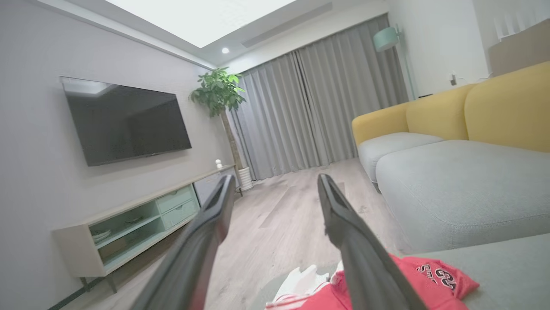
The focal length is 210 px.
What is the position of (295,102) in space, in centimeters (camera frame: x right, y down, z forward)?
(37.0, -112.5, 379.2)

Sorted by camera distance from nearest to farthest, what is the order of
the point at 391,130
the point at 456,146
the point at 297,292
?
the point at 297,292 < the point at 456,146 < the point at 391,130

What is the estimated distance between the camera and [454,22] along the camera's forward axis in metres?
1.66

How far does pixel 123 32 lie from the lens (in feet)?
7.24

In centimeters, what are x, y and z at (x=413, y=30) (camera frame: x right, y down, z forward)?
(166.9, -162.6, 246.1)

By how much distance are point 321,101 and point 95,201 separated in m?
3.33

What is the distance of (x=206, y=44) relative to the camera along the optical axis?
3162 mm

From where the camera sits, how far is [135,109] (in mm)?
2077

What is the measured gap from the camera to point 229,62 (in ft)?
12.97

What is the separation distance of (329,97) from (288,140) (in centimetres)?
103.3

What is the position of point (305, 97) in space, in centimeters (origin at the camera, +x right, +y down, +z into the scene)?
(53.9, -118.2, 372.3)

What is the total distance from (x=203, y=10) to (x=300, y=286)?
118.06 inches

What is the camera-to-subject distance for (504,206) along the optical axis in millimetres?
511

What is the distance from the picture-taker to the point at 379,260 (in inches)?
2.39

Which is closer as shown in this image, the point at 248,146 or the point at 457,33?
the point at 457,33

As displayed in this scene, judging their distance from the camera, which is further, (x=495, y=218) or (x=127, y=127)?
(x=127, y=127)

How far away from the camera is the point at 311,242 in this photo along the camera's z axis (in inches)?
52.02

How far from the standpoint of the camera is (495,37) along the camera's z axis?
1.36 metres

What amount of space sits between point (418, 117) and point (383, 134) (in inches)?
21.19

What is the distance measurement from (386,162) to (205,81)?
293.2 centimetres

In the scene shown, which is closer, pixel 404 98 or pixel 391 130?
pixel 391 130

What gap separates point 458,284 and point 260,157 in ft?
12.84

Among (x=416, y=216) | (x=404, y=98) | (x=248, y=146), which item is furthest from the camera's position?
(x=248, y=146)
